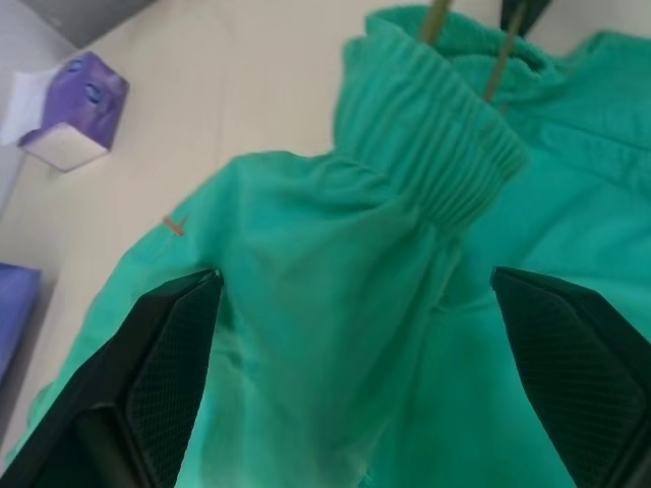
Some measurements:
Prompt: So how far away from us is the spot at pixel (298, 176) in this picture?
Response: 9.8 cm

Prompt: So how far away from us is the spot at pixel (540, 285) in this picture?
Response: 8.4 cm

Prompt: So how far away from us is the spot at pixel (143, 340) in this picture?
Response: 6.6 cm

